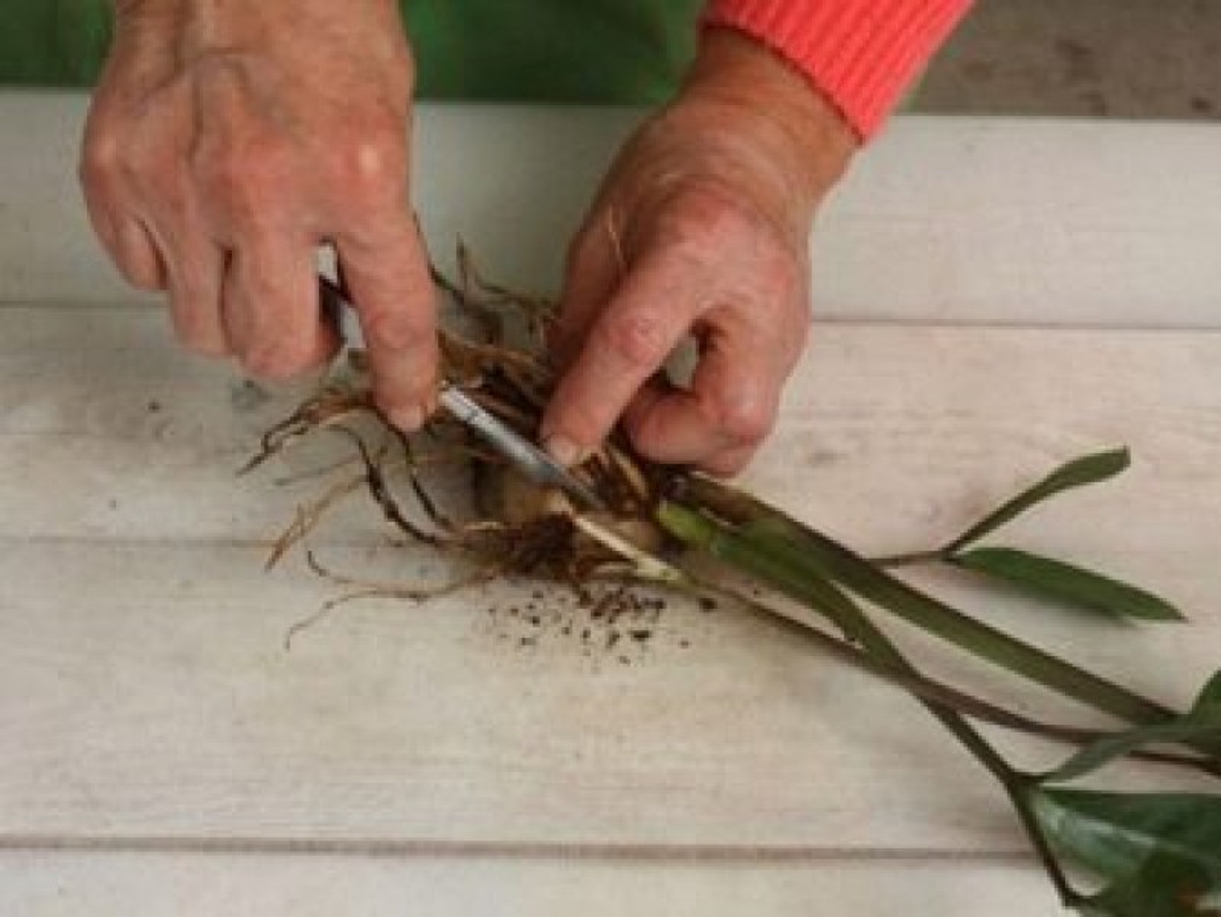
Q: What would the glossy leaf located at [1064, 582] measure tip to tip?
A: about 2.5 in
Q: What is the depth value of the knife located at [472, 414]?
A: about 36.6 in
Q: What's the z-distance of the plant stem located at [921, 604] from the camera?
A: about 36.3 in
